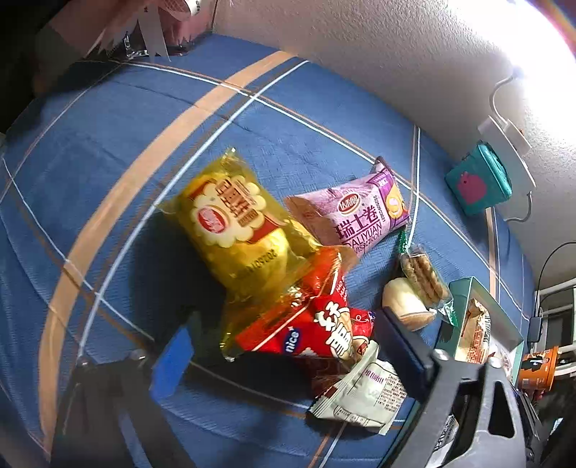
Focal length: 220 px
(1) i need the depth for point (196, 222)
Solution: 0.099 m from the camera.
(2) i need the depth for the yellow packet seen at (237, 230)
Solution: 0.095 m from the camera.
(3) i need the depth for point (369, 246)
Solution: 0.144 m from the camera.
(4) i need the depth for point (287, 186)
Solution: 0.167 m from the camera.
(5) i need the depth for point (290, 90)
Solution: 0.206 m from the camera.
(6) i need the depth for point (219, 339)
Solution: 0.124 m from the camera.
